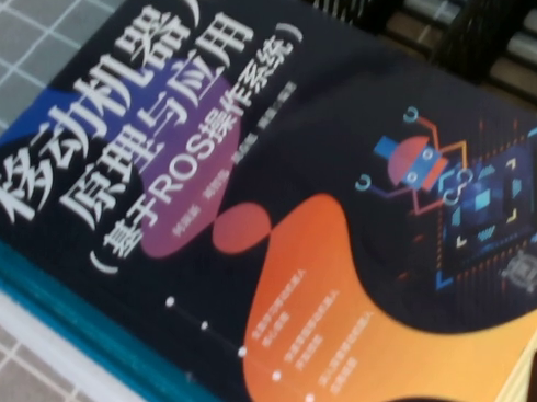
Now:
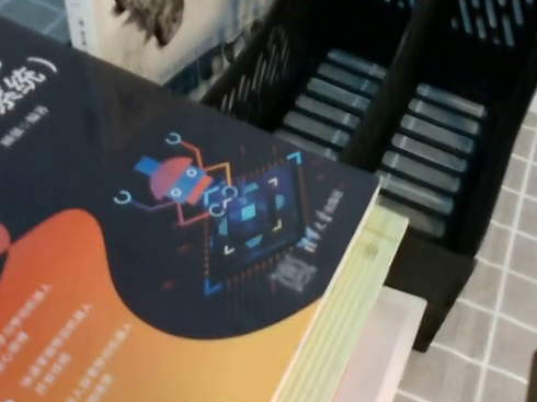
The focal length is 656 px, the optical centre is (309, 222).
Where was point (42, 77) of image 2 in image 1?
[289, 47]
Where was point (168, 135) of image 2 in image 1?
[406, 110]
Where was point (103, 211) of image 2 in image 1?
[346, 198]
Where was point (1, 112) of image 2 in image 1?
[256, 90]
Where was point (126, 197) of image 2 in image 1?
[366, 183]
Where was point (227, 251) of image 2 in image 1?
[459, 243]
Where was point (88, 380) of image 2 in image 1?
[336, 361]
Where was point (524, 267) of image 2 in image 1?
out of view
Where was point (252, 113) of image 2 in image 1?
[490, 29]
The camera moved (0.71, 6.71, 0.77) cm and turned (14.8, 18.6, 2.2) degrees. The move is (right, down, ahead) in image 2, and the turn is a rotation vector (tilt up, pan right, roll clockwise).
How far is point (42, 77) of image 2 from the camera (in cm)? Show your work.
In image 1: (289, 47)
Lens distortion: small
Without the rotation = (289, 47) rotated by (-14.8, -18.6, -2.2) degrees = (66, 221)
Shift in y = 221 - 77 = 144 px
Pixels from centre = 221 - 222 = -1 px
Depth = (focal length * move down - pixels from centre * move ahead) / shift = (656 * 6.71 - (-1) * 0.77) / 144 = (4401.76 - (-0.77)) / 144 = 4402.53 / 144 = 30.6 cm
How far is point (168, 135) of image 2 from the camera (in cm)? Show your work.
In image 1: (406, 110)
Lens distortion: small
Without the rotation = (406, 110) rotated by (-14.8, -18.6, -2.2) degrees = (189, 283)
Shift in y = 283 - 135 = 148 px
Pixels from centre = 283 - 222 = 61 px
Depth = (focal length * move down - pixels from centre * move ahead) / shift = (656 * 6.71 - 61 * 0.77) / 148 = (4401.76 - 46.97) / 148 = 4354.79 / 148 = 29.4 cm
